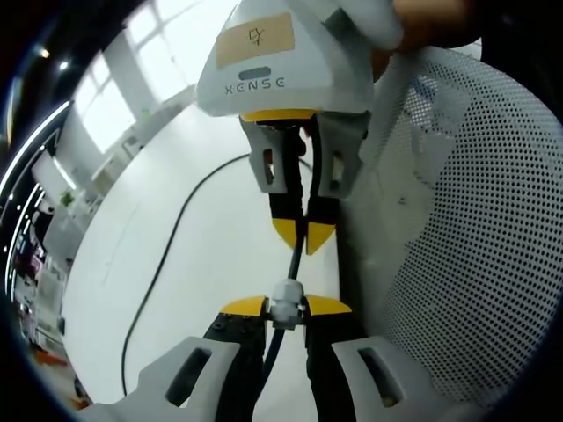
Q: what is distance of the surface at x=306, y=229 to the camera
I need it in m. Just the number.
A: 0.155
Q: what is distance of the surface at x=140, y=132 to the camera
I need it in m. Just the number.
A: 1.027
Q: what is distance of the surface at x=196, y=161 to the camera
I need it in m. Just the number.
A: 0.499
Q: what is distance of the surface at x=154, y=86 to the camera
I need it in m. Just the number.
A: 1.790
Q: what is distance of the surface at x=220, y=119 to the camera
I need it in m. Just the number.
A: 0.724
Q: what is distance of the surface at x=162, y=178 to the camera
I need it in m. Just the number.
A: 0.512
